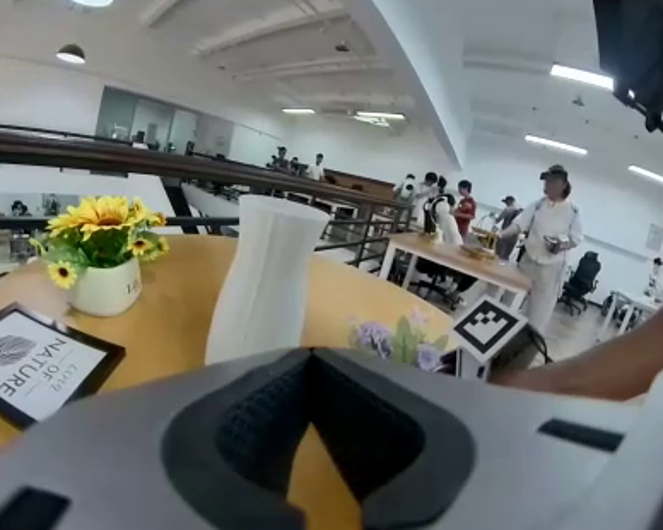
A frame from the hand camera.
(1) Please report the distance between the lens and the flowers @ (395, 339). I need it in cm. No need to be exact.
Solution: Close to 34 cm.
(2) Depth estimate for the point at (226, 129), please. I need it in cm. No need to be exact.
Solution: Somewhere near 552 cm.
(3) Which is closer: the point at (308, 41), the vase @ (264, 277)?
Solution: Looks like the vase @ (264, 277).
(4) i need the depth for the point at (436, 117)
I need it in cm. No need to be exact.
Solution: The depth is 269 cm.
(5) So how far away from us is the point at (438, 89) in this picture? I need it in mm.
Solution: The point at (438, 89) sits about 2374 mm away.
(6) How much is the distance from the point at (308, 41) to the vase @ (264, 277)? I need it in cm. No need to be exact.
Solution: The distance is about 495 cm.
